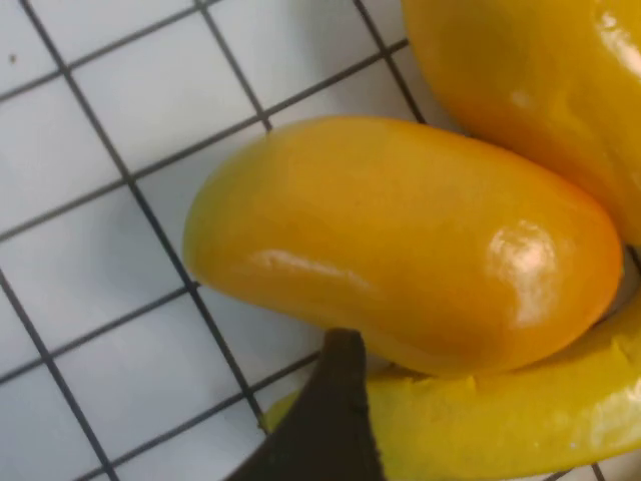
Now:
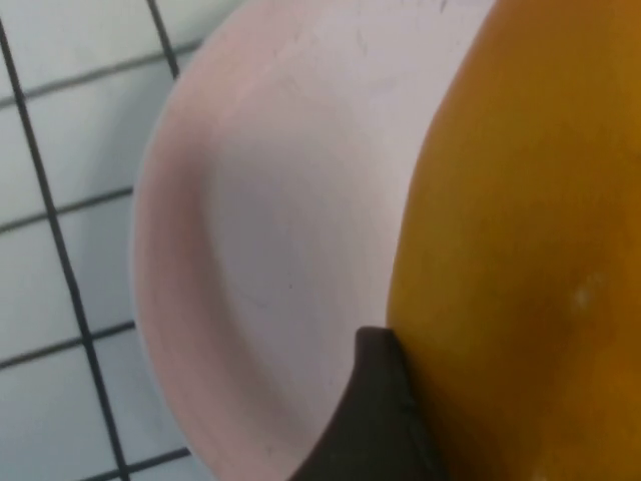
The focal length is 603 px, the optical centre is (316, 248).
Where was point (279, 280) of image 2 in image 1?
out of view
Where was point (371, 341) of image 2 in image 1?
on the gripper
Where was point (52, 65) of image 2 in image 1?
out of view
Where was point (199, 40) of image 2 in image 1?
out of view
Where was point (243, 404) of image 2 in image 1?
out of view
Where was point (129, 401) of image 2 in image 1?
out of view
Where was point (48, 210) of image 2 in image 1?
out of view
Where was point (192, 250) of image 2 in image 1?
out of view
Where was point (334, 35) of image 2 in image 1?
out of view
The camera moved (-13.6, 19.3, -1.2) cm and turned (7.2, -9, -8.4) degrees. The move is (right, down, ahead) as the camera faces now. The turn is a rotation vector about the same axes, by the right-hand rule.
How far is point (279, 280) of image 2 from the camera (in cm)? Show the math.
In image 1: out of view, so can't triangulate
Estimated depth ~ 18.2 cm
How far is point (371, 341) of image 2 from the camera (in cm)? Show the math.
In image 1: it moves with the camera, so can't triangulate
Estimated depth ~ 10.6 cm
